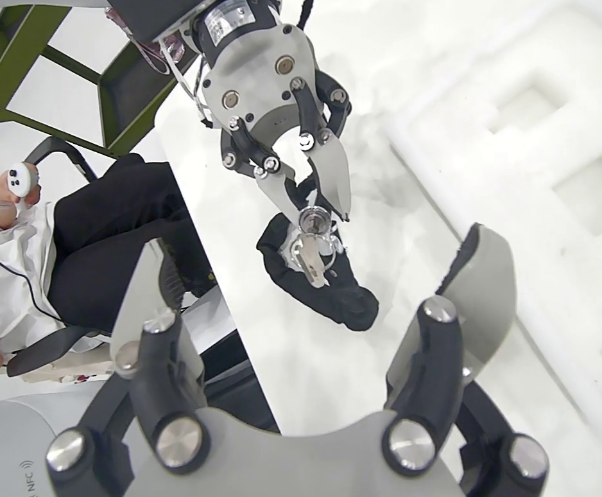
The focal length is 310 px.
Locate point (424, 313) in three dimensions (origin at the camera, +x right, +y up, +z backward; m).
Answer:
(0.031, -0.017, -0.079)

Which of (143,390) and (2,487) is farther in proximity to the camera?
(2,487)

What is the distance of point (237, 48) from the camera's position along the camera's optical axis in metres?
0.177

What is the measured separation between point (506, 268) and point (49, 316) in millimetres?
885

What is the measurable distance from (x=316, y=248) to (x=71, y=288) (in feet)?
2.417

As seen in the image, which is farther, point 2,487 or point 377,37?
point 377,37

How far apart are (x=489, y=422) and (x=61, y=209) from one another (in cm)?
93.4

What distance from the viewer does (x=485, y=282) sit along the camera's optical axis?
0.248 feet

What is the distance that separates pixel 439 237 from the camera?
0.969 feet

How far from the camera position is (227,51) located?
17.8 cm

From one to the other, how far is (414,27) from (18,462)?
59.5 centimetres

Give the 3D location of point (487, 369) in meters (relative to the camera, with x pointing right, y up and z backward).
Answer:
(0.166, -0.109, -0.267)

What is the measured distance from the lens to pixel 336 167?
0.172m

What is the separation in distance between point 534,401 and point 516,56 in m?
0.297

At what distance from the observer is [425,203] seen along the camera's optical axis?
0.305m

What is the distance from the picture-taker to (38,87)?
7.964 ft

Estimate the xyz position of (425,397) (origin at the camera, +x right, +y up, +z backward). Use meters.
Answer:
(0.026, -0.031, -0.064)

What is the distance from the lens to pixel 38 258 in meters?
0.694

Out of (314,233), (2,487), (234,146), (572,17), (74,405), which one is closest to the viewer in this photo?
(314,233)

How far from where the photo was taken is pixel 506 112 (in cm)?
24.7

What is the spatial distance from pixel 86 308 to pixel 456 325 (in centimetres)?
80.8

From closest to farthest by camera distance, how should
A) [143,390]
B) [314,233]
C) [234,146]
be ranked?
[143,390] < [314,233] < [234,146]

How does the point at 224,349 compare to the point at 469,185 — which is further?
the point at 224,349
